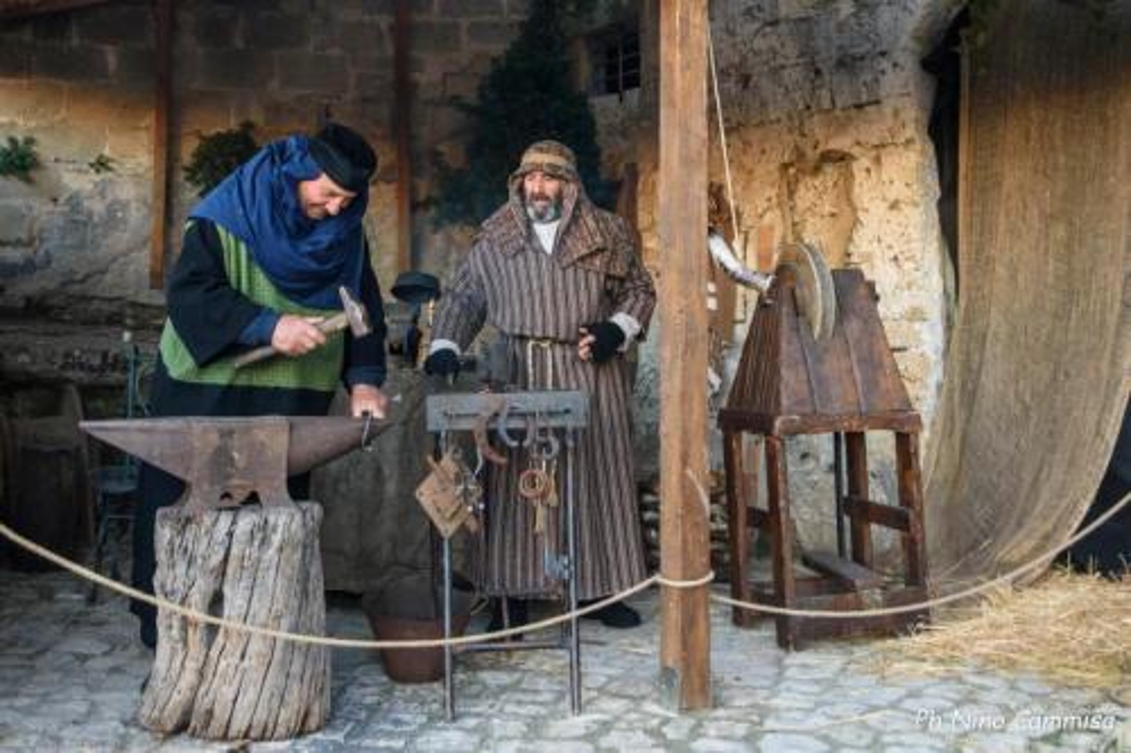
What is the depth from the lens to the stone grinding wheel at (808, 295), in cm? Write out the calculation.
Edge pixels: (785, 244), (833, 328)
Actual size parallel to the image plane ≈ 35.6 cm
Apparent size = √((833 - 785)² + (328 - 244)²) = 97 px
Focal length ≈ 1100 px
Distance = focal length × actual size / apparent size = 1100 × 35.6 / 97 = 403.7 cm
